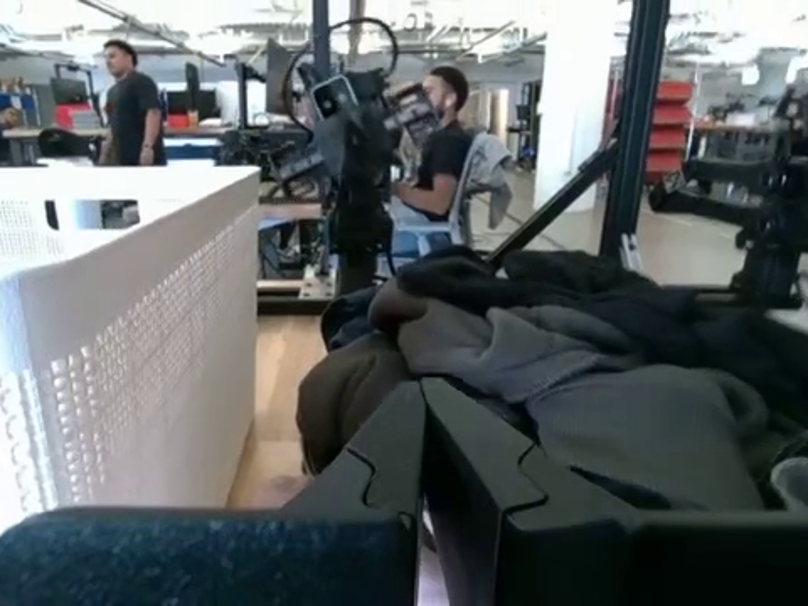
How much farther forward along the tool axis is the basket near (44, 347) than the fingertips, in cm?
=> around 4.1 centimetres
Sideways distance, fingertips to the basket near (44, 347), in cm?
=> left: 10.1 centimetres
